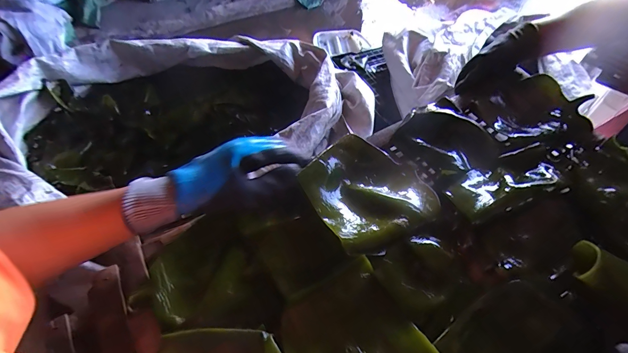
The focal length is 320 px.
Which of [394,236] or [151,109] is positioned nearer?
[394,236]

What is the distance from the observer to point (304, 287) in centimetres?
39.5

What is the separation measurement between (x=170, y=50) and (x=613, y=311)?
1444mm

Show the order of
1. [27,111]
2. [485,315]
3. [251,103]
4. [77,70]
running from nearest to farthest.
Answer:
[485,315] → [27,111] → [77,70] → [251,103]

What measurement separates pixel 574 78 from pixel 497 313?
188.5cm

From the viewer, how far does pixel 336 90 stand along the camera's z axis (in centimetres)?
112.9

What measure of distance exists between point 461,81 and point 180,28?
2290mm

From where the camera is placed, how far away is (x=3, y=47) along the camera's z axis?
1.536 m

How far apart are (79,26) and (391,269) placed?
2.045m

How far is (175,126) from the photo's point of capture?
1.276m

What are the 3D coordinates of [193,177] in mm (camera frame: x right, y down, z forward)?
(-124, 1, 331)

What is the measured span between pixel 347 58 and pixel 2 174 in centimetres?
177.8

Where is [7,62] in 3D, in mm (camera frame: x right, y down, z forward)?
(-1418, -528, 1480)

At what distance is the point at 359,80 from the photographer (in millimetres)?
1196

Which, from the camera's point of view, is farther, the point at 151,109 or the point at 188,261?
the point at 151,109

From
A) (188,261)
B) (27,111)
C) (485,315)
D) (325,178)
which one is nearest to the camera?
(485,315)

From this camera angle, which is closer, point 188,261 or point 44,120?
point 188,261

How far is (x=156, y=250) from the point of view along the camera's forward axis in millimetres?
459

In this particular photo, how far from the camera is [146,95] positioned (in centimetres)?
121.4

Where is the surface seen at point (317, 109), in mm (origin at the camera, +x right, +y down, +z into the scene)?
(11, -214, 1020)

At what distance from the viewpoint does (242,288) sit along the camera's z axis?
40.4 centimetres

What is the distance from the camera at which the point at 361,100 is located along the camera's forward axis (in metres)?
1.118

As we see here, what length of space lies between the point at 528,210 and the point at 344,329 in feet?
1.035
